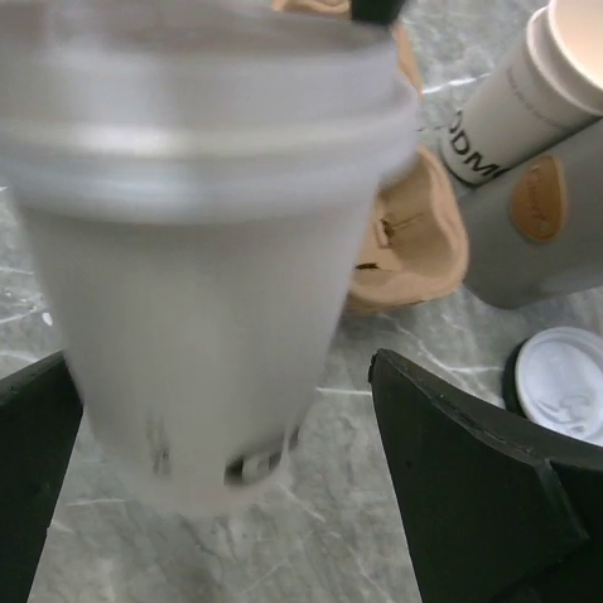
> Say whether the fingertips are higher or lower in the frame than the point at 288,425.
higher
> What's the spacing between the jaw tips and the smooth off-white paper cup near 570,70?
296 millimetres
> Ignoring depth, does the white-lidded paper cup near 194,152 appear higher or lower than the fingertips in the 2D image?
higher
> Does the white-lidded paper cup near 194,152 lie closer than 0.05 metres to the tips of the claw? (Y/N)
N
